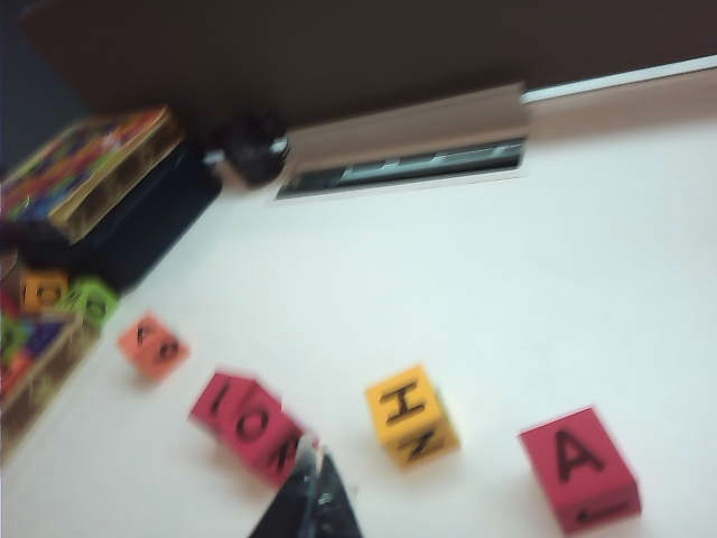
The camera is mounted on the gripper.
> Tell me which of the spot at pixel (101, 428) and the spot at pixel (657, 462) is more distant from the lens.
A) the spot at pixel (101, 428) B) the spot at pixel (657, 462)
A
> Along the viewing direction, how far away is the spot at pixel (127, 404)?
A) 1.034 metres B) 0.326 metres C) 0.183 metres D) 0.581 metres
D
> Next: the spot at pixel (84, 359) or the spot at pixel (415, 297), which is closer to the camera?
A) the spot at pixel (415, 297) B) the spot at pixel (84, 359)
A
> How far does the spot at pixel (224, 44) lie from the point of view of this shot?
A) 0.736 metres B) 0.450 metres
A
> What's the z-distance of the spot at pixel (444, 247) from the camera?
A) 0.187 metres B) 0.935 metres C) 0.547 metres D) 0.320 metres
C
